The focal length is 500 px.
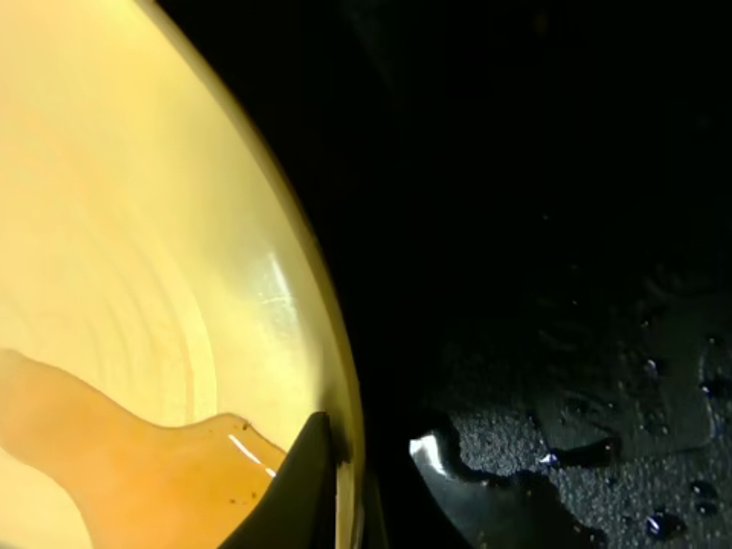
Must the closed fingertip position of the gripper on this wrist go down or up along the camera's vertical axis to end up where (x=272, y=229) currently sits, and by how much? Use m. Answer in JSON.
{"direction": "up", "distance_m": 0.043}

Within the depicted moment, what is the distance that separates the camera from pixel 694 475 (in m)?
0.088

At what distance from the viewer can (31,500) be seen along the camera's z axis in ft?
0.456

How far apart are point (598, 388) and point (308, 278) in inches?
2.07

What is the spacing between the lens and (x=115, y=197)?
0.100 m

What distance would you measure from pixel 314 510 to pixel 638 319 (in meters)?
0.056

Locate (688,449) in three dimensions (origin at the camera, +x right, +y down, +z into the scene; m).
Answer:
(0.055, 0.030, 0.086)

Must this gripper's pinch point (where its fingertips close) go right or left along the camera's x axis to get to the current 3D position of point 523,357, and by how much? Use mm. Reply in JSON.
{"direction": "right", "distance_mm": 31}

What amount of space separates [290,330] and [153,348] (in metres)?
0.038

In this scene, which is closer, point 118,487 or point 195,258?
point 195,258

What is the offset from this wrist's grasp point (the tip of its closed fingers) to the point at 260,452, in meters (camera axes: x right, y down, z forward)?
(-0.019, 0.005, 0.013)

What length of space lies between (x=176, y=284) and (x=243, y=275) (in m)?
0.018

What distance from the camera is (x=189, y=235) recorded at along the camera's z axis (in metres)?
0.097

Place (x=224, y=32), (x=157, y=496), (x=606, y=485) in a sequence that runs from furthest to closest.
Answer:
(x=157, y=496)
(x=606, y=485)
(x=224, y=32)

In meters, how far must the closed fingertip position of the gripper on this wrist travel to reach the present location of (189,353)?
0.041

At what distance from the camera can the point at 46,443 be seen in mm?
130

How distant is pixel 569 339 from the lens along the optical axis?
8.1 centimetres

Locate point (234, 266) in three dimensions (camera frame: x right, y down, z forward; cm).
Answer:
(-2.6, -0.2, 9.6)

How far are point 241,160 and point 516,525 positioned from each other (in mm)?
90

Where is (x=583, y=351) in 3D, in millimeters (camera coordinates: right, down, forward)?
(35, 13, 82)

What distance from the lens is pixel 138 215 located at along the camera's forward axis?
0.328 ft

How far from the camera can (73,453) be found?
0.420 ft

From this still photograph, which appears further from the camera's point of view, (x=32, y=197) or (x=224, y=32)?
(x=32, y=197)

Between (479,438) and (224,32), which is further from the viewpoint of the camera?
(479,438)

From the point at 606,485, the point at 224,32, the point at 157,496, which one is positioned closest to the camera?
the point at 224,32

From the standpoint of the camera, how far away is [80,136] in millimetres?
97

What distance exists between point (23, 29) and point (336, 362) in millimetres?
86
